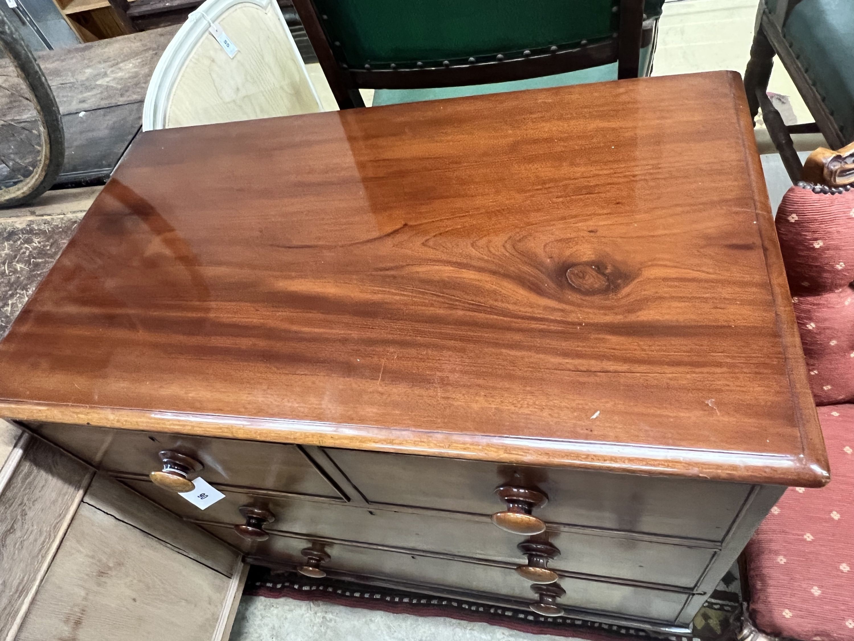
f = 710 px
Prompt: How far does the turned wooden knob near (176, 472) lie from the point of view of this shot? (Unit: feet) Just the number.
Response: 2.8

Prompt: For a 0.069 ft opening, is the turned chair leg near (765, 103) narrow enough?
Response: no

